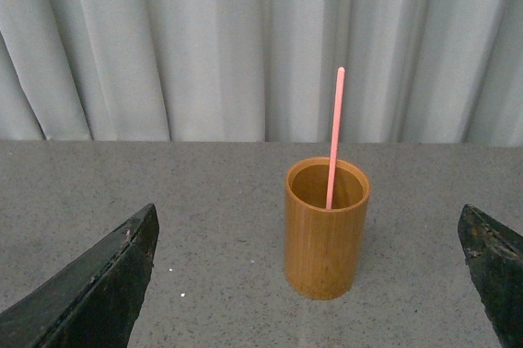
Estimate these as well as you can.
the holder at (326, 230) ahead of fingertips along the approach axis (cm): 17
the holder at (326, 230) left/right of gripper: right
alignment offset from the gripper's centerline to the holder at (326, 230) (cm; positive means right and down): [4, 18]
